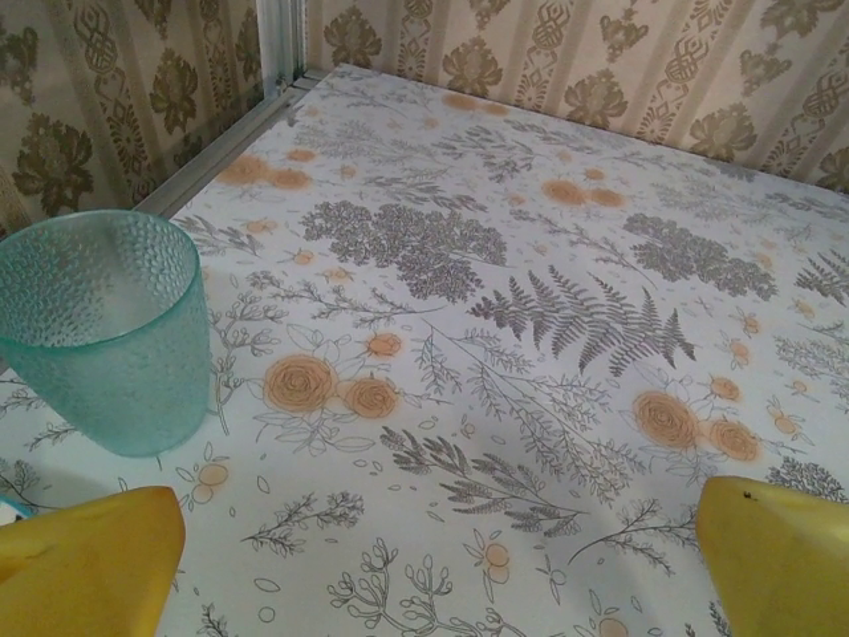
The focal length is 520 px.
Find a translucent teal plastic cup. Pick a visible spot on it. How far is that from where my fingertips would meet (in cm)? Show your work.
Where the fingertips would meet: at (439, 508), depth ≈ 9.4 cm
Translucent teal plastic cup: at (104, 328), depth ≈ 24.3 cm
Forward = object depth - fingertip depth = 24.3 - 9.4 = 14.9 cm
Right of the fingertips ≈ -15.6 cm
Down from the fingertips ≈ -3.0 cm
Straight-line distance = √(forward² + right² + down²) = √(14.9² + (-15.6)² + (-3.0)²) = 21.8 cm
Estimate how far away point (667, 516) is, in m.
0.265
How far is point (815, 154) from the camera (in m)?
0.547
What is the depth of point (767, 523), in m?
0.075
